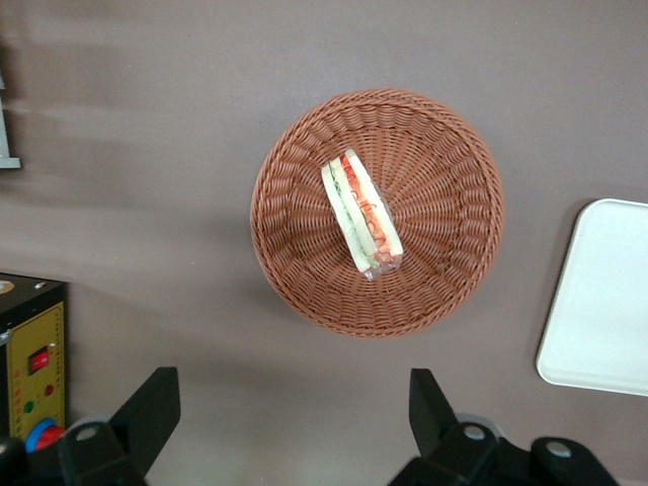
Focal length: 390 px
Query: the depth at the basket at pixel (444, 204)? [centimetres]
Result: The distance between the lens and the basket at pixel (444, 204) is 49.0 centimeters.
Query: Depth to the surface at (413, 299), please. [centimetres]
Result: The camera's distance to the surface at (413, 299) comes out to 51.0 centimeters.
Query: Report the depth value at the surface at (302, 169). [centimetres]
Result: From where the picture was taken, the surface at (302, 169) is about 48.5 centimeters away.
Query: Is the surface at (584, 159) less than 67 centimeters away from where the picture was taken? (Y/N)
Result: Y
Query: At what distance from the camera does the surface at (632, 159) appear? [centimetres]
Result: Measured from the camera, the surface at (632, 159) is 49.0 centimeters away.
Query: Need depth of the surface at (400, 401) from the camera. [centimetres]
Result: The surface at (400, 401) sits 57.5 centimeters from the camera.
Query: Along the viewing direction, how far away is the surface at (507, 406)? [centimetres]
Result: The surface at (507, 406) appears at a camera distance of 57.4 centimeters.
